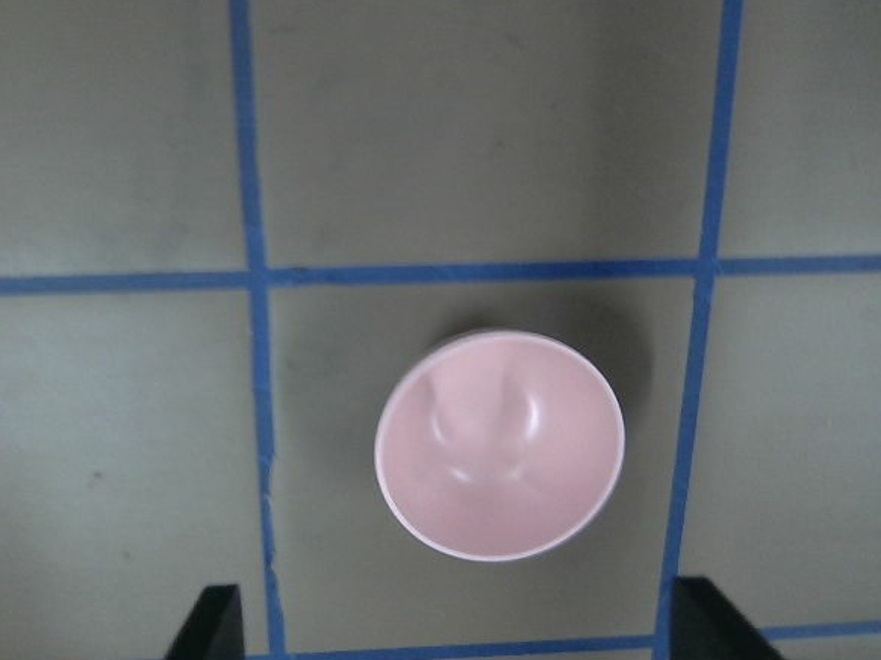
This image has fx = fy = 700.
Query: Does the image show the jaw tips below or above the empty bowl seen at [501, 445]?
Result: below
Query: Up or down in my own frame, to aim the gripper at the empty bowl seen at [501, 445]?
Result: down
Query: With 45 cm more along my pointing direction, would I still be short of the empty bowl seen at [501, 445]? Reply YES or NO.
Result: NO
